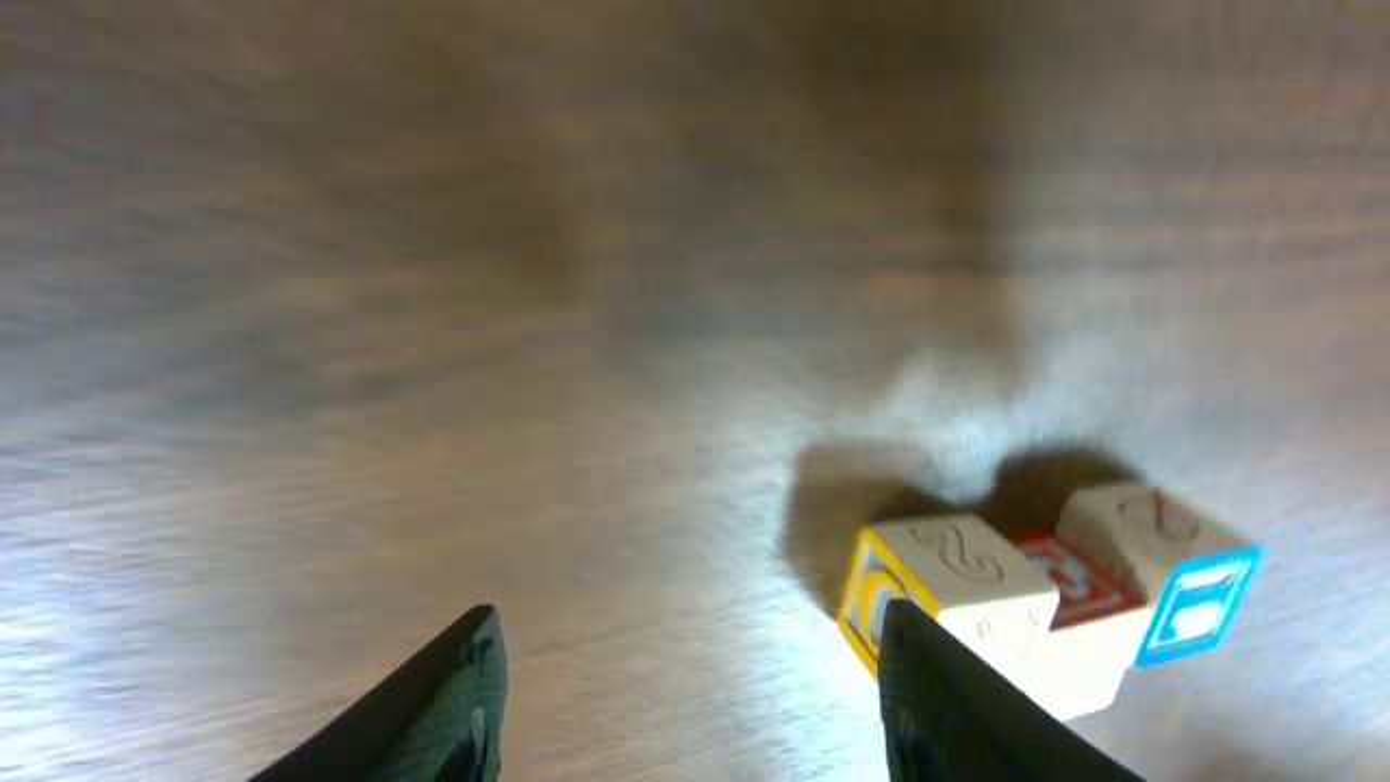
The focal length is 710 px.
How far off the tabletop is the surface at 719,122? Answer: Its height is 0.0 centimetres.
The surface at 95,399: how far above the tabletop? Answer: It's 0.0 centimetres up.
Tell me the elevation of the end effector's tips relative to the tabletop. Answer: I'd estimate 4.5 centimetres.
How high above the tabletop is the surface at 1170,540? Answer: Its height is 2.3 centimetres.
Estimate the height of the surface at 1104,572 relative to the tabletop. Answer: It's 1.8 centimetres up.
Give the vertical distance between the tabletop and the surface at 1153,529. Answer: Its height is 1.8 centimetres.
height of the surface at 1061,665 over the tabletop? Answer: Its height is 3.0 centimetres.
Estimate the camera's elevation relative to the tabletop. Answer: The camera is at 11.3 centimetres.
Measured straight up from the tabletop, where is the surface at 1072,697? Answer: Its height is 3.0 centimetres.
